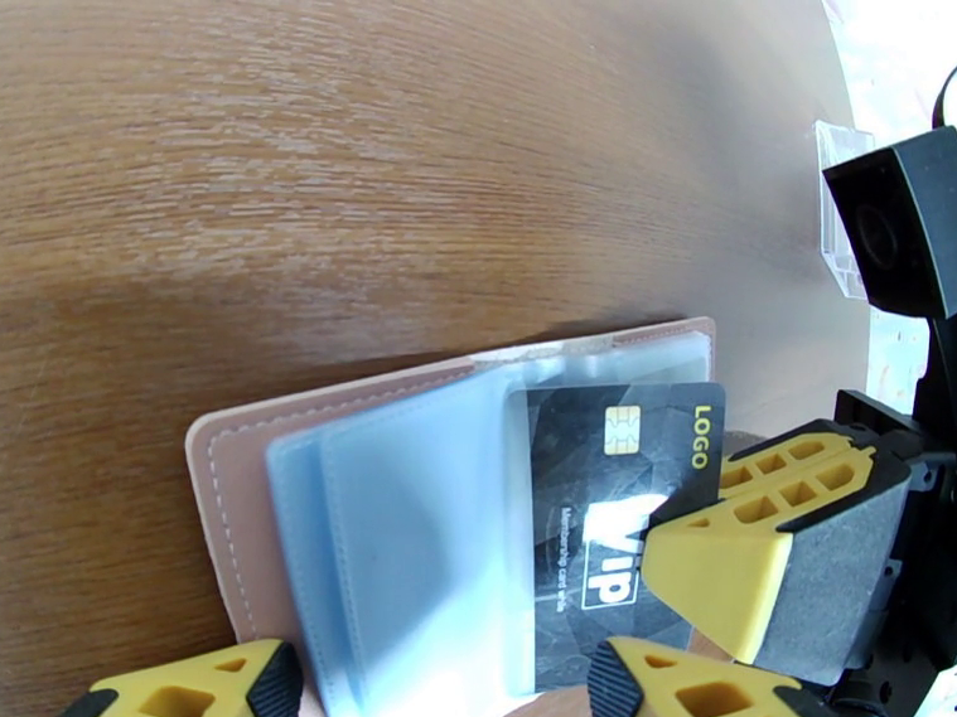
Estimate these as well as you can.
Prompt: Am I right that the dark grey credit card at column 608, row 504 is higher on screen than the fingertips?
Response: Yes.

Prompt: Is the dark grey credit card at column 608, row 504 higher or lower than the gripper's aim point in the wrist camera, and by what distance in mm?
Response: Up 9mm.

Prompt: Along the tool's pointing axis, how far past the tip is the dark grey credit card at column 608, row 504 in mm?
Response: About 34mm.

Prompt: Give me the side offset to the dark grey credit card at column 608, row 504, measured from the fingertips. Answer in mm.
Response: Right 34mm.

